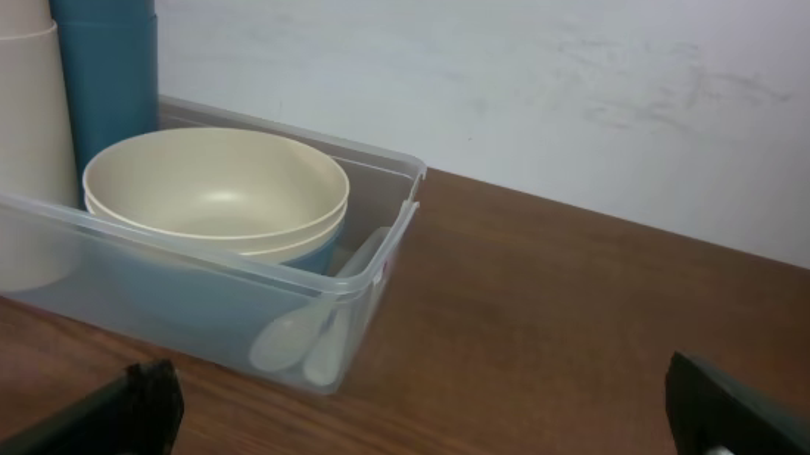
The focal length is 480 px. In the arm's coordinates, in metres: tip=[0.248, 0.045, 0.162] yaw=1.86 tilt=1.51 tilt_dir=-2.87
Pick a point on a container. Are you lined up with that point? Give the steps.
Container: pixel (145, 276)
Spot straight below the gripper: below the image
Offset right in the image ≈ -0.134 m
Offset up in the image ≈ 0.149 m
Image right, in the arm's axes = (cos(yaw), sin(yaw)) = (cos(1.86), sin(1.86)) = (-0.285, 0.958)
Image up, in the arm's axes = (-sin(yaw), cos(yaw)) = (-0.958, -0.285)
Move = offset right · image right + offset up · image up = -0.134 · (-0.285, 0.958) + 0.149 · (-0.958, -0.285) = (-0.105, -0.171) m
Target = tip + move = (0.248, 0.045) + (-0.105, -0.171) = (0.143, -0.126) m
Distance to move = √((-0.105)² + (-0.171)²) = 0.201 m
Lined up (within 0.02 m)? 0.201 ≥ 0.02, so no
